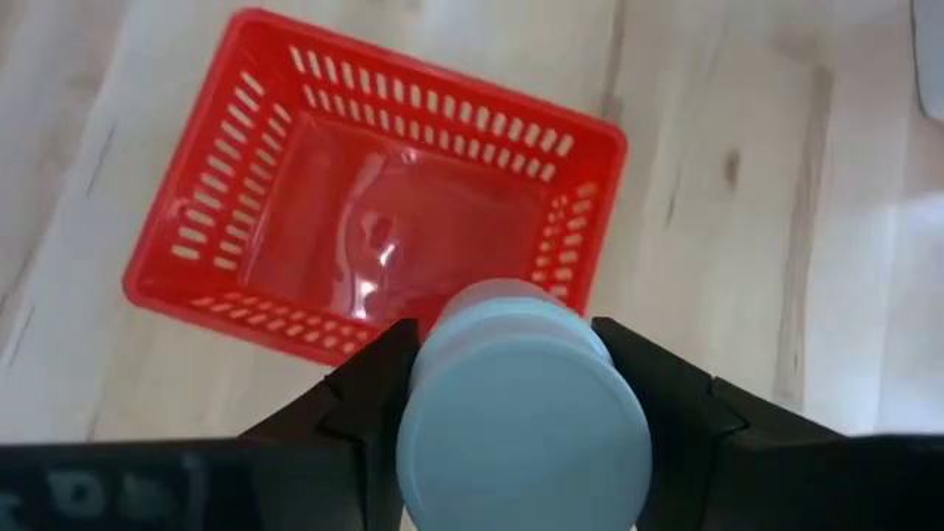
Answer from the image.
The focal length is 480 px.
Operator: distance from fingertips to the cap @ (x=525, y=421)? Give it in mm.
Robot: That's about 43 millimetres.
